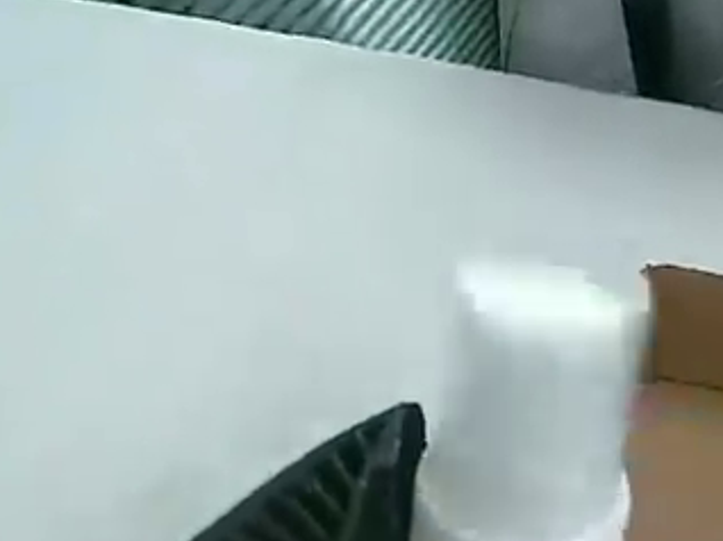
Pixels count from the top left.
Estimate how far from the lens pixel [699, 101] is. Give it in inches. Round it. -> About 19 in
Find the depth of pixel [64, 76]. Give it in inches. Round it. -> About 23 in
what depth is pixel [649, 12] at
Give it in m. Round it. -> About 0.46 m
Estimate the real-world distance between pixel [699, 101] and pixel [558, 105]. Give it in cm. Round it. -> About 7 cm
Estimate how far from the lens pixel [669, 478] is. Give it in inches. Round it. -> About 13 in
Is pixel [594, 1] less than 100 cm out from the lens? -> Yes
